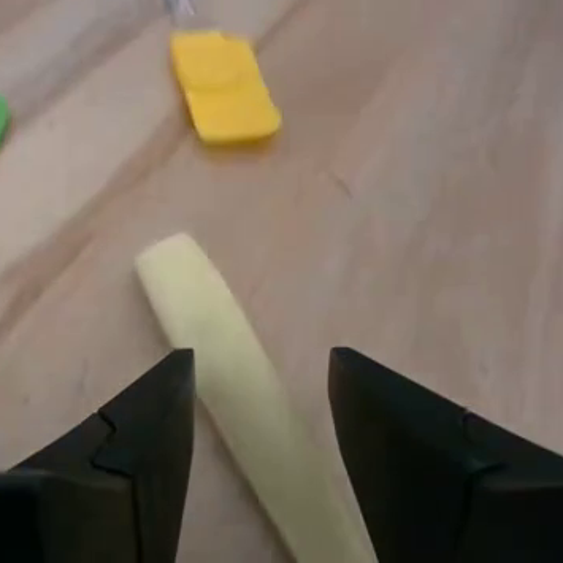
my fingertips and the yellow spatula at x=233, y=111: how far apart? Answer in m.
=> I estimate 0.103 metres.
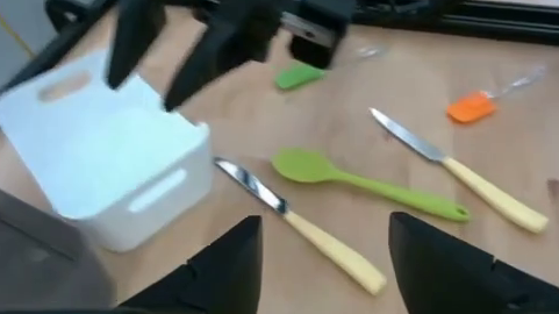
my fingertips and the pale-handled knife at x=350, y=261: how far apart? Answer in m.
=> I estimate 0.229 metres.
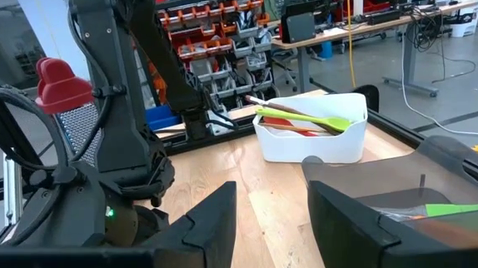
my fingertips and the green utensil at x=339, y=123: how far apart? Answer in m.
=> I estimate 0.446 metres.
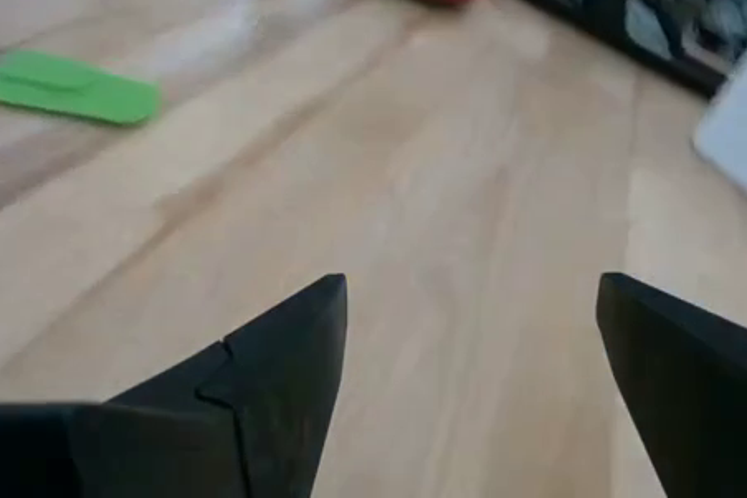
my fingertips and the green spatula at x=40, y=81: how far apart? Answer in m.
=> I estimate 0.215 metres.
